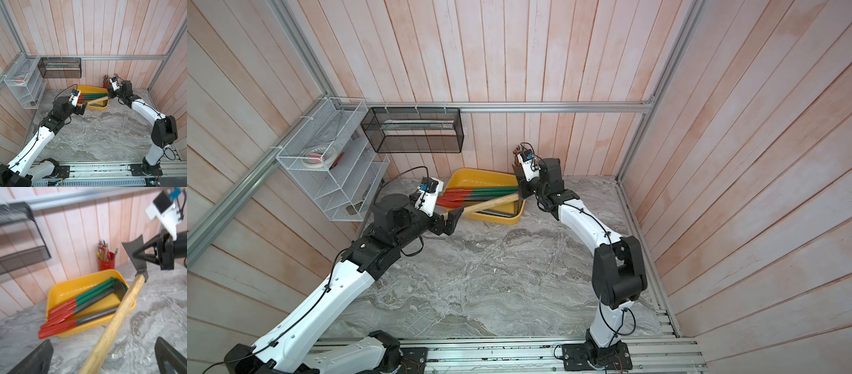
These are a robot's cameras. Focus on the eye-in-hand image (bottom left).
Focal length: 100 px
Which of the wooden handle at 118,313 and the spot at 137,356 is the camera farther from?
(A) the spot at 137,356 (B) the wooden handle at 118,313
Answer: A
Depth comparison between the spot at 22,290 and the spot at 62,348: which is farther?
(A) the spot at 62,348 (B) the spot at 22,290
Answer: B
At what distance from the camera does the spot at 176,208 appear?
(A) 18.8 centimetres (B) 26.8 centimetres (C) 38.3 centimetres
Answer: A
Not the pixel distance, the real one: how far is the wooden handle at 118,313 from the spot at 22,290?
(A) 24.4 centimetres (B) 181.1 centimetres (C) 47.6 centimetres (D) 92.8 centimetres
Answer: C
